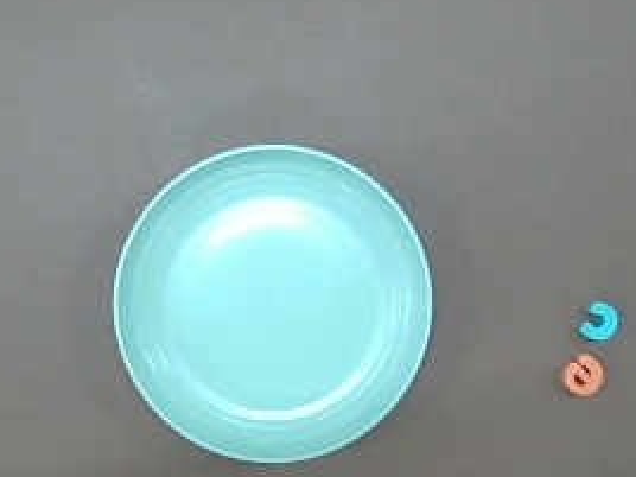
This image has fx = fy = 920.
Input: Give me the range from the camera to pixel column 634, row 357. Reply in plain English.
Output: Relative to the camera, pixel column 634, row 357 sits at a depth of 61.4cm.
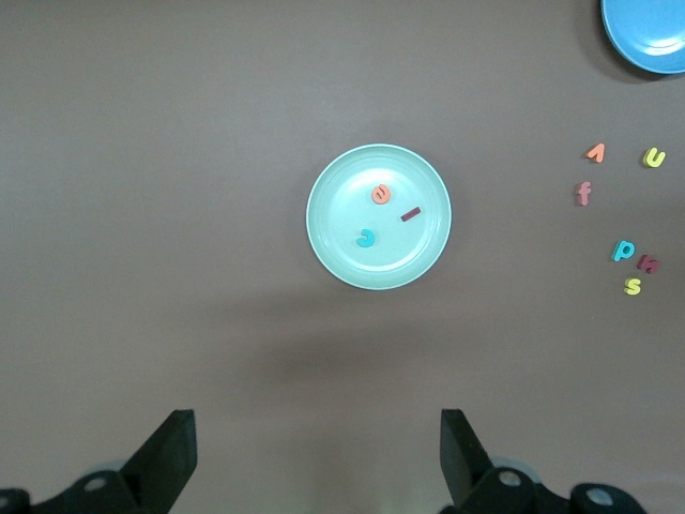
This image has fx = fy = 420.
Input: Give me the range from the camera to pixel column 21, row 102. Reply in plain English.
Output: Relative to the camera, pixel column 21, row 102 sits at a depth of 54.7cm.
